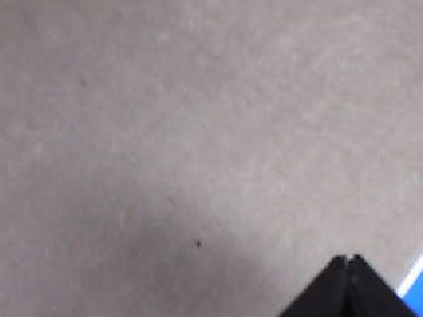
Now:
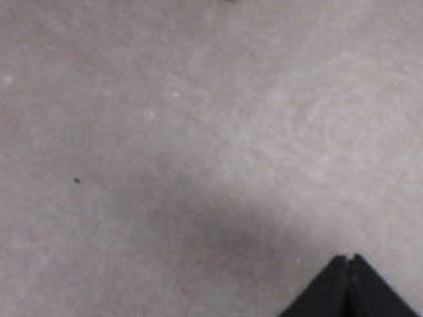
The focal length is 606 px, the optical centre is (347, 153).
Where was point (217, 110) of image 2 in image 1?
[227, 43]
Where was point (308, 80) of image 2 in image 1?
[316, 33]
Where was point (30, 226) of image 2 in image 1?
[30, 115]
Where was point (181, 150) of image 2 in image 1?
[187, 72]
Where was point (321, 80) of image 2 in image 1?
[329, 35]
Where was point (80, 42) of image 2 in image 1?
out of view
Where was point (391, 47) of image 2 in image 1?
[397, 18]
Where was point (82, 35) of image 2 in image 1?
out of view
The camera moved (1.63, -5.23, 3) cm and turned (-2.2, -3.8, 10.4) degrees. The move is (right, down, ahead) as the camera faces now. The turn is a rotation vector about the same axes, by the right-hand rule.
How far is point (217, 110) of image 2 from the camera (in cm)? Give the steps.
Same point in image 1: (227, 43)
Lens distortion: small
Corrected for the turn = (227, 43) rotated by (2.2, 3.8, -10.4) degrees = (248, 40)
Shift in y = 40 − 110 = -70 px
Pixels from centre = 40 − 153 = -113 px
Depth = (focal length × move down − pixels from centre × move ahead) / shift = (606 × (-5.23) − (-113) × 3) / (-70) = (-3169.38 − (-339)) / (-70) = -2830.38 / (-70) = 40.4 cm
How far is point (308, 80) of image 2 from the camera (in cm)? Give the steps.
Same point in image 1: (316, 33)
Lens distortion: small
Corrected for the turn = (316, 33) rotated by (2.2, 3.8, -10.4) degrees = (333, 13)
Shift in y = 13 − 80 = -67 px
Pixels from centre = 13 − 153 = -140 px
Depth = (focal length × move down − pixels from centre × move ahead) / shift = (606 × (-5.23) − (-140) × 3) / (-67) = (-3169.38 − (-420)) / (-67) = -2749.38 / (-67) = 41.0 cm
